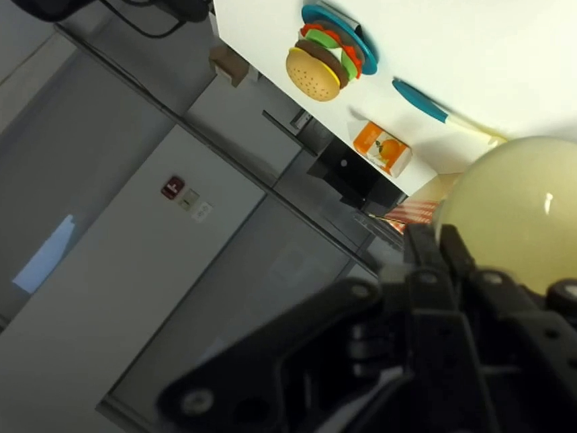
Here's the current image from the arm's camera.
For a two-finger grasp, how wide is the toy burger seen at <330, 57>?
approx. 85 mm
